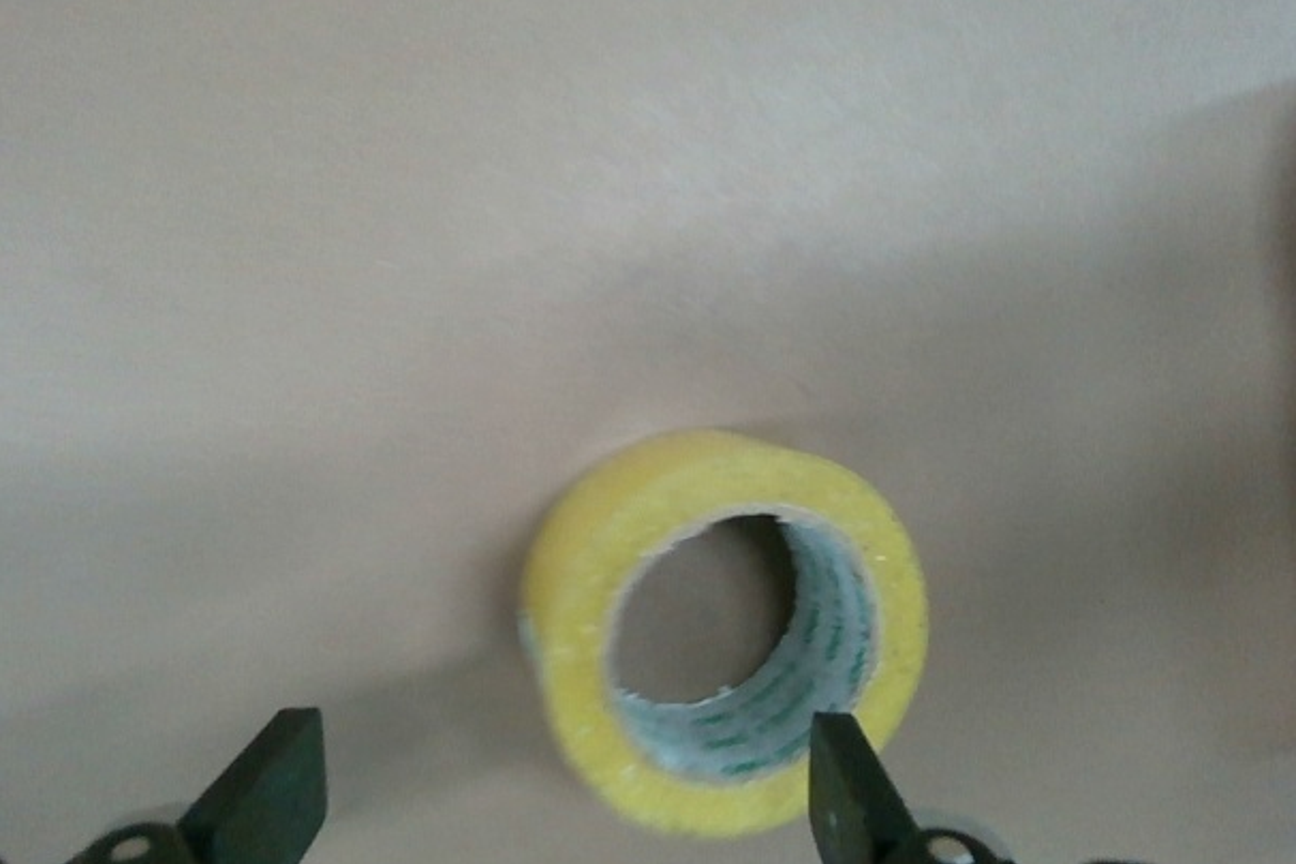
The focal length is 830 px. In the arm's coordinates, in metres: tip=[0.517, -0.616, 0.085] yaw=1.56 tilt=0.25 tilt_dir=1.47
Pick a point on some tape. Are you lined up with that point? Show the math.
Tape: pixel (713, 768)
Spot straight below the gripper: (517, 635)
Gap right in the picture ≈ 0.052 m
Gap up in the picture ≈ -0.038 m
Picture right, in the arm's axes = (cos(yaw), sin(yaw)) = (cos(1.56), sin(1.56)) = (0.011, 1.000)
Picture up, in the arm's axes = (-sin(yaw), cos(yaw)) = (-1.000, 0.011)
Move = gap right · picture right + gap up · picture up = 0.052 · (0.011, 1.000) + (-0.038) · (-1.000, 0.011) = (0.039, 0.052) m
Target = tip + move = (0.517, -0.616) + (0.039, 0.052) = (0.556, -0.564) m
Distance to move = √(0.039² + 0.052²) = 0.065 m
Lined up (within 0.02 m)? 0.065 ≥ 0.02, so no
